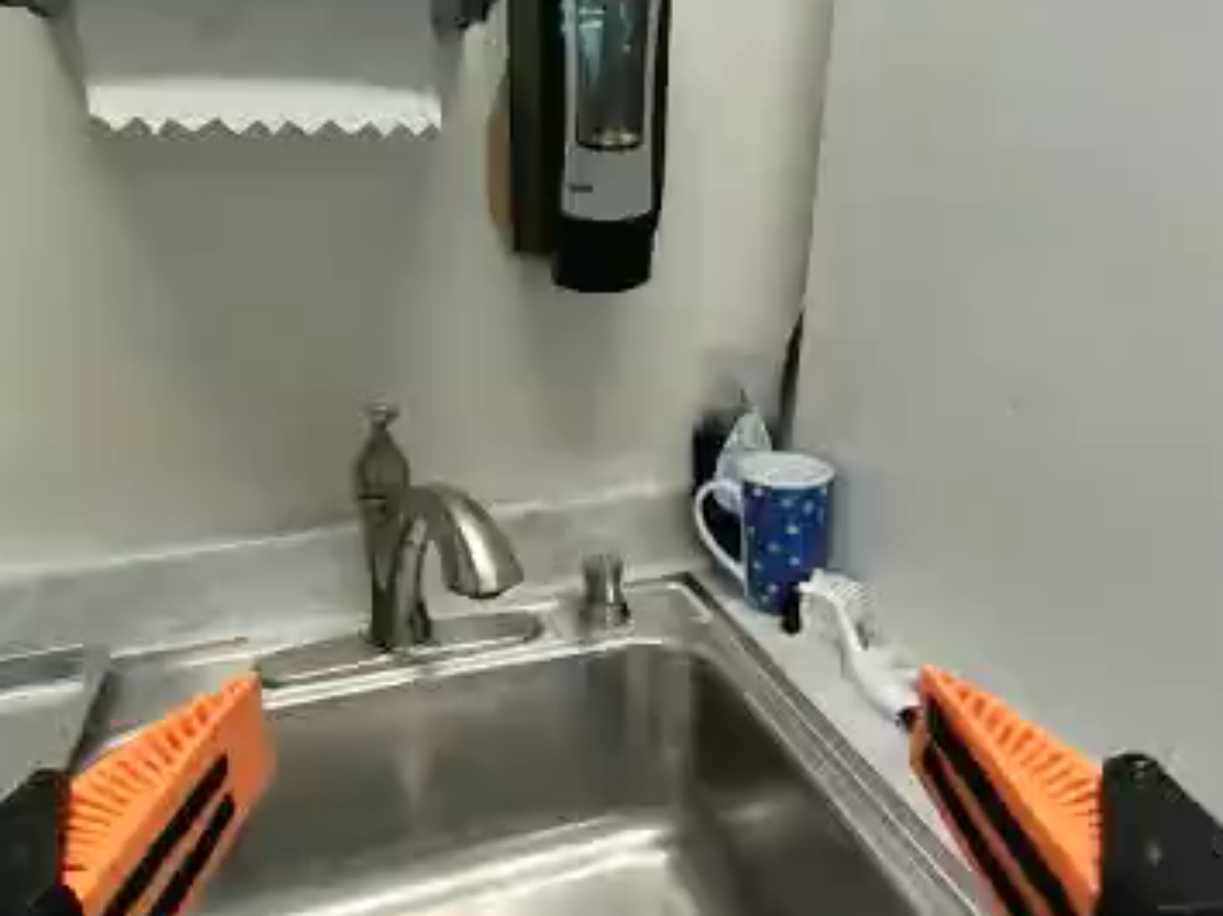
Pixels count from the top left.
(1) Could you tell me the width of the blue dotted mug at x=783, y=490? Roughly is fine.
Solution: Approx. 14 cm
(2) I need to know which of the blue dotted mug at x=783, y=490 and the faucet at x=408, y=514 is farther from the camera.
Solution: The blue dotted mug
